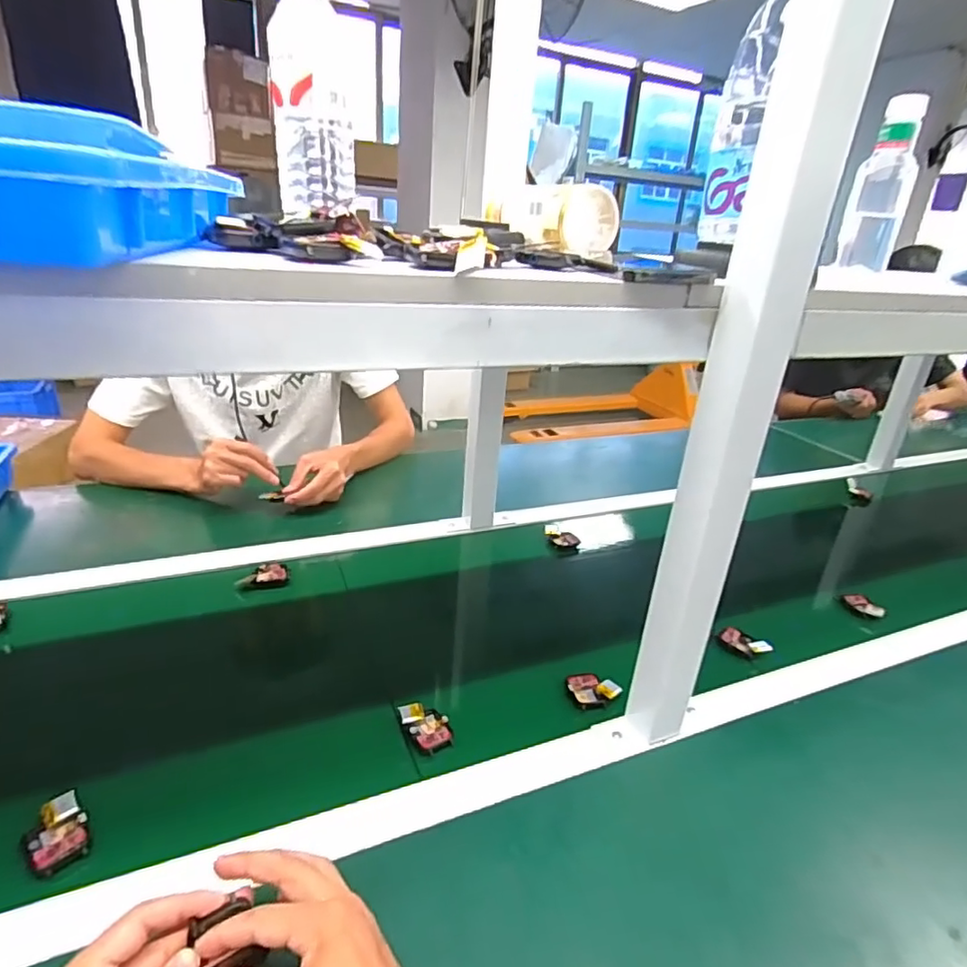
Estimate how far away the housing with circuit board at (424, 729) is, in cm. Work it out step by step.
Edges: (414, 702), (430, 755)
Real span ≈ 5.3 cm
Span in pixels = √((430 - 414)² + (755 - 702)²) = 55 px
Focal length ≈ 590 px
Distance = focal length × real span / span in pixels = 590 × 5.3 / 55 = 56.9 cm
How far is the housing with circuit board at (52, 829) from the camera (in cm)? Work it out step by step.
Edges: (23, 854), (87, 816)
Real span ≈ 5.6 cm
Span in pixels = √((87 - 23)² + (854 - 816)²) = 74 px
Distance = focal length × real span / span in pixels = 590 × 5.6 / 74 = 44.6 cm
